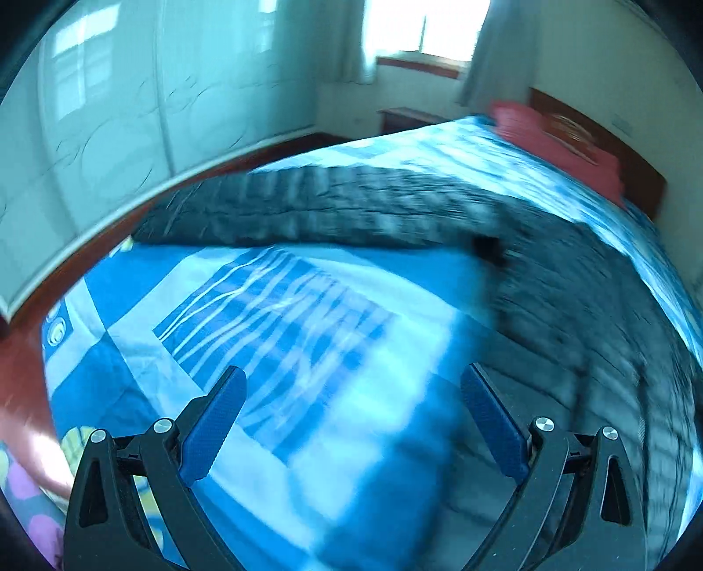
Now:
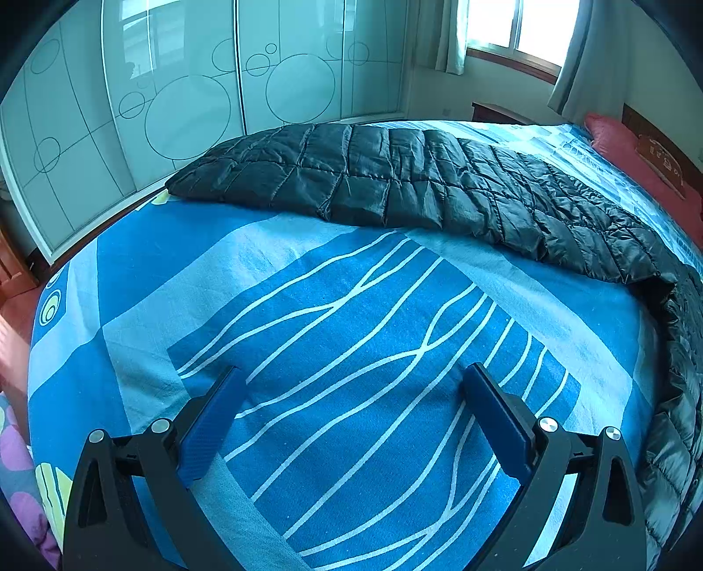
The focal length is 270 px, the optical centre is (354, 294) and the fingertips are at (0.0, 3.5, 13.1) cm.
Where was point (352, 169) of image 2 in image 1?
[246, 211]
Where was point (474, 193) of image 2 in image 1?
[325, 211]
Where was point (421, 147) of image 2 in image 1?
[294, 184]
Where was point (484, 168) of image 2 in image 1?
[340, 189]
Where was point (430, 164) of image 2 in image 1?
[299, 197]
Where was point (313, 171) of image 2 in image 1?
[222, 216]
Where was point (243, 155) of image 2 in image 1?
[179, 209]
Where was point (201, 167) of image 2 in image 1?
[152, 219]
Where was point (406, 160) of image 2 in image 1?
[282, 198]
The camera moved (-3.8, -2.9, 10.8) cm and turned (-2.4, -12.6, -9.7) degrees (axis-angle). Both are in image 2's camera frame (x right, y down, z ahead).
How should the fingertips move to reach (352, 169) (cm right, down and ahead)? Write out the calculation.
Same point in image 1: (246, 211)
Lens distortion: too large to triangulate
Estimated depth ≈ 18.0 cm
Right of the camera ≈ -0.1 cm
Down from the camera ≈ -9.0 cm
From the fingertips = (right, down, depth) - fingertips = (-0.1, -9.0, 18.0) - (0.0, 3.5, 13.1) = (-0.1, -12.5, 4.9) cm
Would closing now pinch that exact spot? no
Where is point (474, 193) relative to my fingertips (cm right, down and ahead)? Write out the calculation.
Same point in image 1: (325, 211)
Lens distortion: too large to triangulate
Estimated depth ≈ 16.5 cm
Right of the camera ≈ 8.4 cm
Down from the camera ≈ -7.0 cm
From the fingertips = (right, down, depth) - fingertips = (8.4, -7.0, 16.5) - (0.0, 3.5, 13.1) = (8.4, -10.5, 3.4) cm
Would closing now pinch that exact spot? no
